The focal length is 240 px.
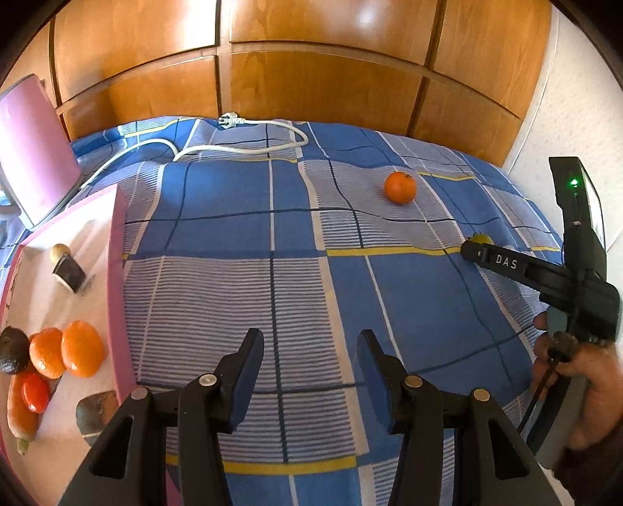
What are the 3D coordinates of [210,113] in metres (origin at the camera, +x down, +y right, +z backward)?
(-0.290, -0.182, -0.344)

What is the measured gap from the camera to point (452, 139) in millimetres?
440

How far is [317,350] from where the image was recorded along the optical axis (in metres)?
0.15

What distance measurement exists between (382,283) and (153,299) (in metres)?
0.18

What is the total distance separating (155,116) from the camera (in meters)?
0.31

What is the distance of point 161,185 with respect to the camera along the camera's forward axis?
8.82 inches

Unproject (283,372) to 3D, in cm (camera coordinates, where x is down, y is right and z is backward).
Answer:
(6.1, -1.6, -13.5)

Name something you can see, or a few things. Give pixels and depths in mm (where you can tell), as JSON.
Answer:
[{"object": "dark avocado", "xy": [14, 350]}, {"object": "tapering carrot", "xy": [20, 417]}, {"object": "white cable", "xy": [243, 151]}, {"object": "red tomato", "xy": [35, 393]}, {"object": "pink-rimmed tray", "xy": [117, 280], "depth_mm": 141}]

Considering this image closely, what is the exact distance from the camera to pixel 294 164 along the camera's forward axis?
27.2cm

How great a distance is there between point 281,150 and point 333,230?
0.487 feet

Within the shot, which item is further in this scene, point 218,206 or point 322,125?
point 322,125

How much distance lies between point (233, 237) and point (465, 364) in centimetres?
21.6

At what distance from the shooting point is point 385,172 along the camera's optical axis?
293mm

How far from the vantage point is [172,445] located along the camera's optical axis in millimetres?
95

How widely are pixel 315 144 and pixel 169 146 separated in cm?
24.1

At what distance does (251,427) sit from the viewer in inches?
4.36

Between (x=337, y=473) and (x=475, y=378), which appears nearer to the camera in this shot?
(x=337, y=473)

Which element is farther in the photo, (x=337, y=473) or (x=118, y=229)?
(x=118, y=229)
